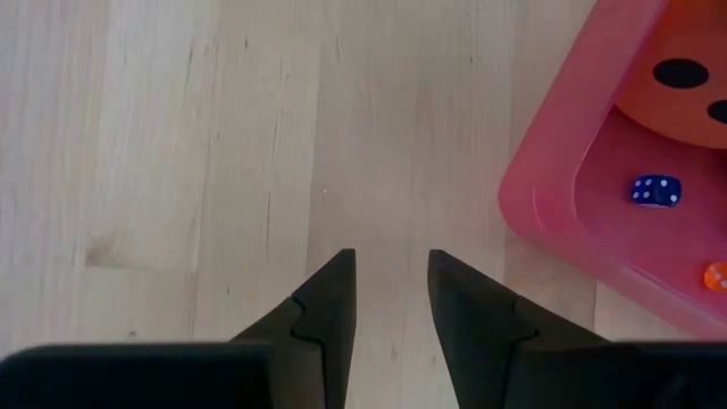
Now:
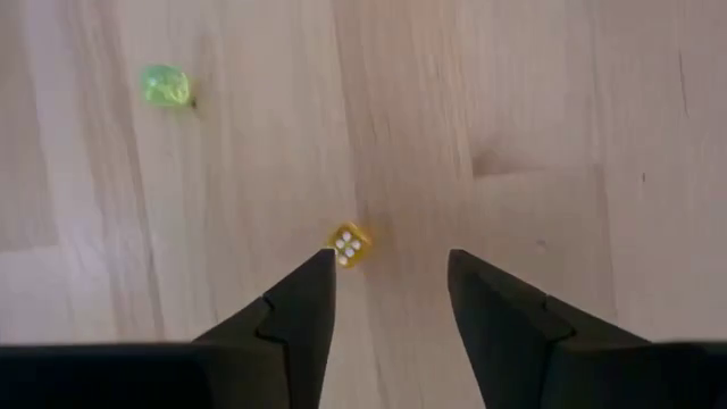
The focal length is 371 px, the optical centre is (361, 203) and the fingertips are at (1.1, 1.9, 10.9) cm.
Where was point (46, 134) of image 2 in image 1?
out of view
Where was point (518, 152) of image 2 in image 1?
[129, 250]
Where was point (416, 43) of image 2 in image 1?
[58, 141]
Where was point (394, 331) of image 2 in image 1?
out of view
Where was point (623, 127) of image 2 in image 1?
[218, 247]
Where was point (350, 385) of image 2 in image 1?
out of view
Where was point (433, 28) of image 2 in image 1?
[76, 132]
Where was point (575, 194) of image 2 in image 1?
[171, 295]
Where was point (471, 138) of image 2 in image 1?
[91, 233]
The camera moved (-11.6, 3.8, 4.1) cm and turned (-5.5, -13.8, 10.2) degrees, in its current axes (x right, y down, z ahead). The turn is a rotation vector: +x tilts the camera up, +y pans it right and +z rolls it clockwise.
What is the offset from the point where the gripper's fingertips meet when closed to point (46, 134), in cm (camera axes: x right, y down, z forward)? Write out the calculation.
Same point in image 1: out of view, so can't triangulate
Depth ≈ 16.9 cm
Right of the camera ≈ -14.6 cm
Down from the camera ≈ -3.2 cm
From the fingertips = (right, down, depth) - fingertips = (-14.6, -3.2, 16.9) - (1.1, 1.9, 10.9) = (-15.7, -5.1, 6.0) cm
Would the fingertips close on that exact spot? no
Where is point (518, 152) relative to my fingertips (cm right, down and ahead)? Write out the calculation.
Same point in image 1: (129, 250)
Lens distortion: small
Without the rotation = (129, 250) rotated by (5.5, 13.8, -10.2) degrees = (248, 239)
Parallax in x = 248 - 518 = -270 px
Pixels from centre = 248 - 361 = -113 px
Depth = (focal length · move right - pixels from centre · move ahead) / parallax = (371 · (-11.6) - (-113) · 4.1) / (-270) = (-4303.6 - (-463.3)) / (-270) = -3840.3 / (-270) = 14.2 cm
Right of the camera = (x - centre x) · depth / focal length = (518 - 361) · 14.2 / 371 = 6.0 cm
Down from the camera = (y - centre y) · depth / focal length = (152 - 203) · 14.2 / 371 = -2.0 cm
From the fingertips = (right, down, depth) - fingertips = (6.0, -2.0, 14.2) - (1.1, 1.9, 10.9) = (4.9, -3.9, 3.3) cm
Would the fingertips close on that exact spot? no
